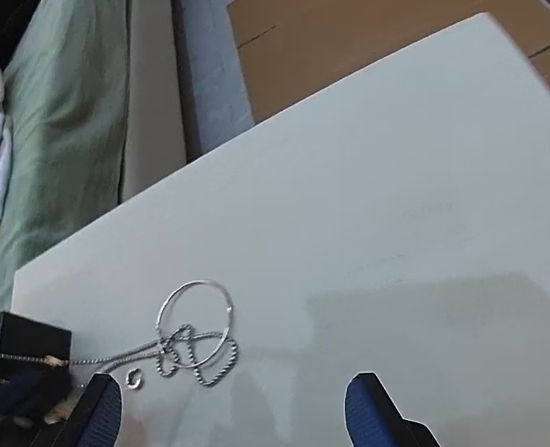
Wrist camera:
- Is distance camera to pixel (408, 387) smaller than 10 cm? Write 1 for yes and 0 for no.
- 0
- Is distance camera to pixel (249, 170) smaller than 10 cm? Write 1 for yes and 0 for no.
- 0
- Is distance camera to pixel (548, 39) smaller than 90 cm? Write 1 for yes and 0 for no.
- 1
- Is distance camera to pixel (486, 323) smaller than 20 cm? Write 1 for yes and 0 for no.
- 1
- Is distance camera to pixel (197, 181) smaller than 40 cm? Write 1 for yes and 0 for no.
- 1
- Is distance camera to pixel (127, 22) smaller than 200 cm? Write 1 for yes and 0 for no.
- 1
